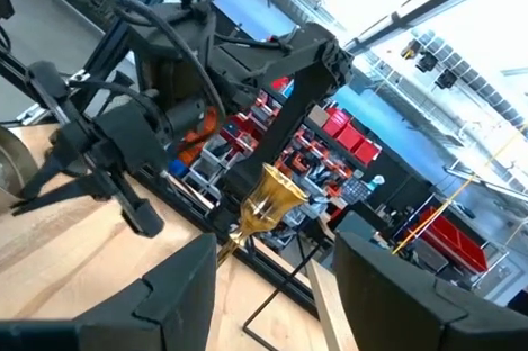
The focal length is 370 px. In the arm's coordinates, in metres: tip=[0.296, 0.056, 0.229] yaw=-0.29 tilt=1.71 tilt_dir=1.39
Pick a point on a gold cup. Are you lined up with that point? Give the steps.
Gold cup: at (265, 200)
Where the gripper would land if lowered straight down: below the image
Offset right in the image ≈ 0.007 m
Offset up in the image ≈ 0.094 m
Image right, in the arm's axes = (cos(yaw), sin(yaw)) = (cos(-0.29), sin(-0.29)) = (0.958, -0.286)
Image up, in the arm's axes = (-sin(yaw), cos(yaw)) = (0.286, 0.958)
Move = offset right × image right + offset up × image up = 0.007 × (0.958, -0.286) + 0.094 × (0.286, 0.958) = (0.034, 0.088) m
Goal = tip + move = (0.296, 0.056) + (0.034, 0.088) = (0.330, 0.144) m
Length of the move = √(0.034² + 0.088²) = 0.094 m
Lined up (within 0.02 m)? 0.094 ≥ 0.02, so no
